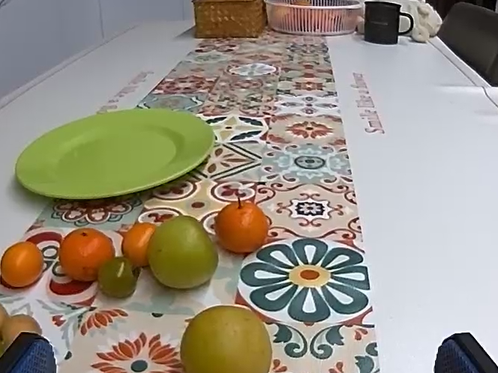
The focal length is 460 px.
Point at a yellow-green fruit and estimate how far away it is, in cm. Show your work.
Pixel: (223, 346)
Edges: (182, 366), (269, 337)
Size in pixels = sqrt((269 - 182)^2 + (366 - 337)^2) = 92 px
Actual size: about 4.6 cm
Distance from the camera = focal length * actual size / size in pixels = 460 * 4.6 / 92 = 23.0 cm
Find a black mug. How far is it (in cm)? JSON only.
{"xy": [382, 19], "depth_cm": 97.4}
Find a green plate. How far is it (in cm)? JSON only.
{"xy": [111, 153], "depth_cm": 50.2}
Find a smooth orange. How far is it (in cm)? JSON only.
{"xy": [86, 249], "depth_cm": 31.0}
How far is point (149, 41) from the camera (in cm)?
108.2
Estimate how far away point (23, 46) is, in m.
1.495
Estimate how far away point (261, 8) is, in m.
1.096
